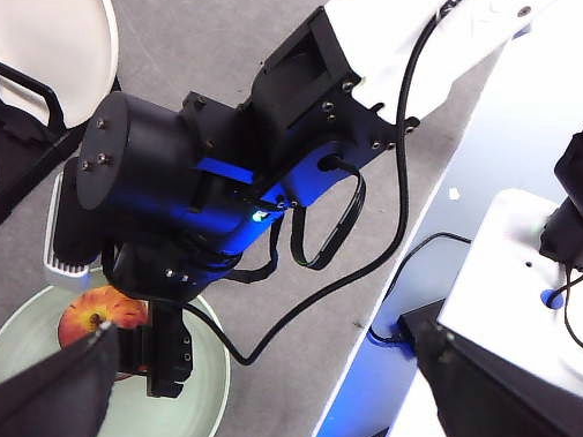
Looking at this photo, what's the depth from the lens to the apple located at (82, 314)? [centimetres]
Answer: Its depth is about 37.6 cm.
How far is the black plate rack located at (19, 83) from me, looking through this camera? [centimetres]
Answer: That's 51.2 cm.
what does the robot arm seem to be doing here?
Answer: picking up or placing an apple
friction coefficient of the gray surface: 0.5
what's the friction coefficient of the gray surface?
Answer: it's 0.5
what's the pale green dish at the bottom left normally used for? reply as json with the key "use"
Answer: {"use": "holding or serving food"}
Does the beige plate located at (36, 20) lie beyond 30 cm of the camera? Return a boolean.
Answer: true
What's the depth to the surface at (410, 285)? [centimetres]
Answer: Roughly 129.7 cm.
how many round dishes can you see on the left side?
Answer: there are two round dishes.
